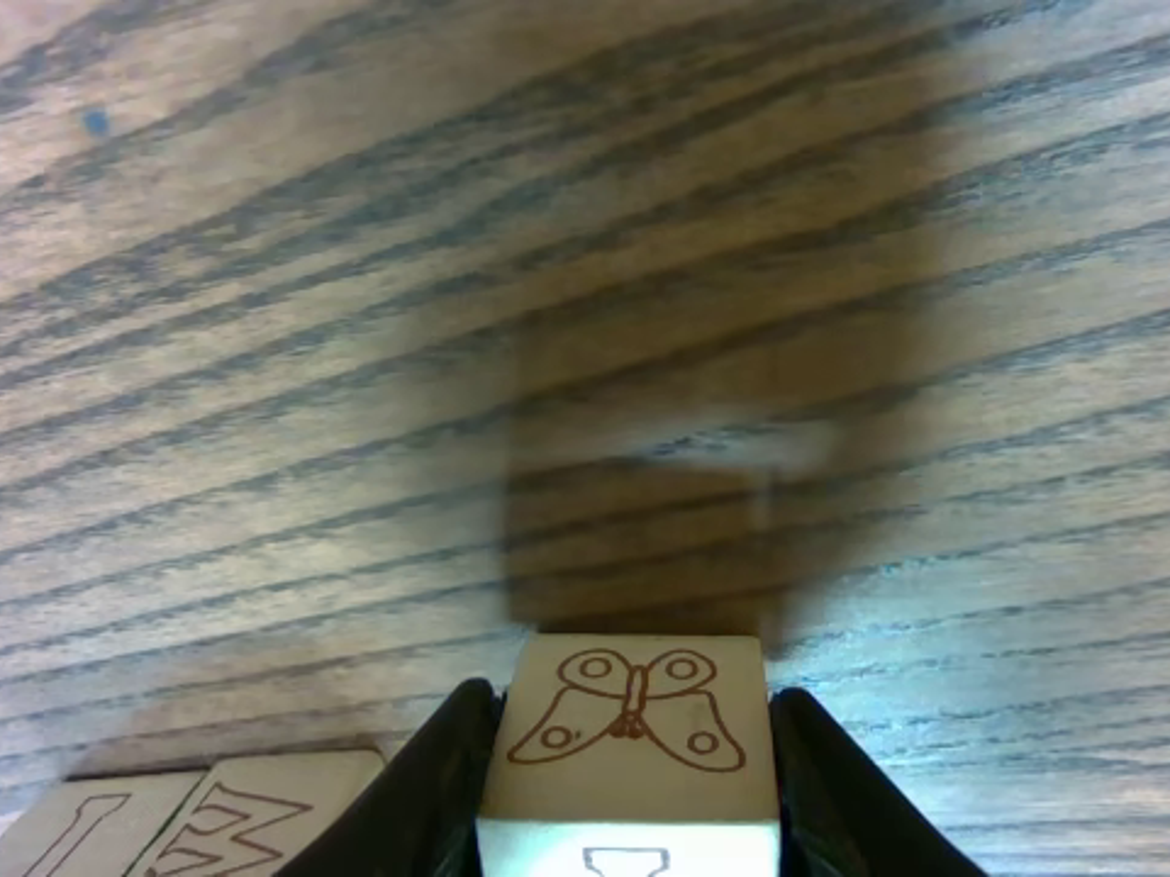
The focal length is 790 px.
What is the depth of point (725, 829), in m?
0.075
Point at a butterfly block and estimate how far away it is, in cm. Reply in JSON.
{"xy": [630, 792], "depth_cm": 7.8}
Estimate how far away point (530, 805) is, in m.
0.077
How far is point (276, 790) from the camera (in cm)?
11.6
